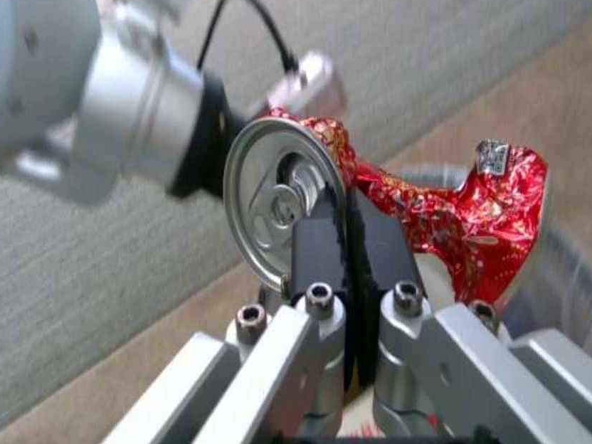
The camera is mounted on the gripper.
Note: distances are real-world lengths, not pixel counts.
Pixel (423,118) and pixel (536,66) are 28.2 centimetres apart.
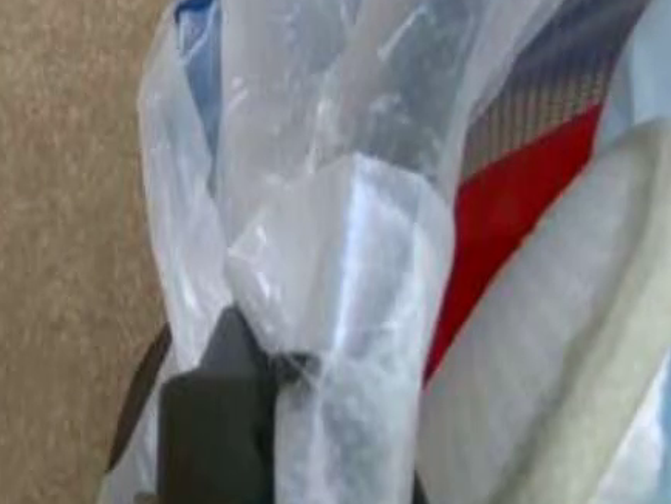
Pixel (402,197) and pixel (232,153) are 4.7 centimetres apart.
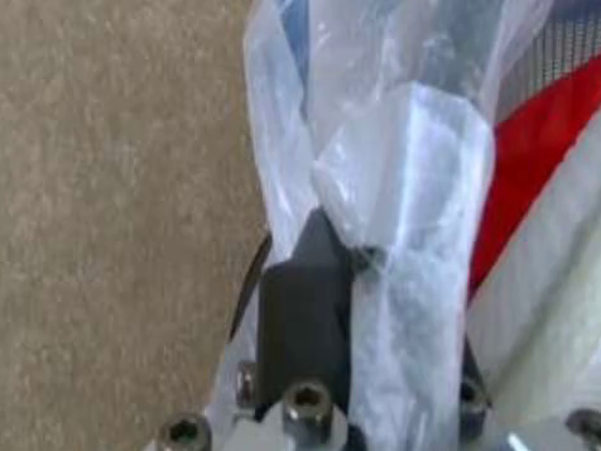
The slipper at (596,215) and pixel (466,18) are 5.0 centimetres apart.
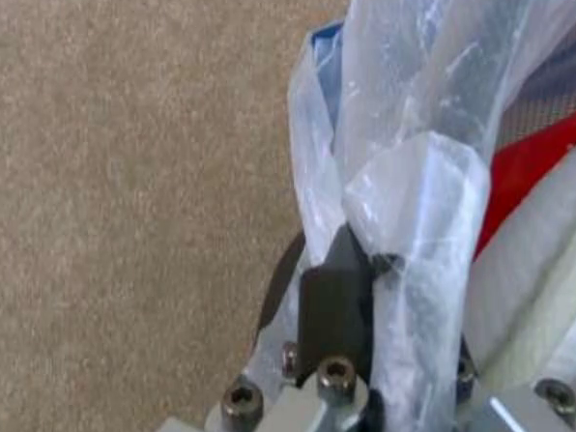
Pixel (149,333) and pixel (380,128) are 32.6 centimetres apart.
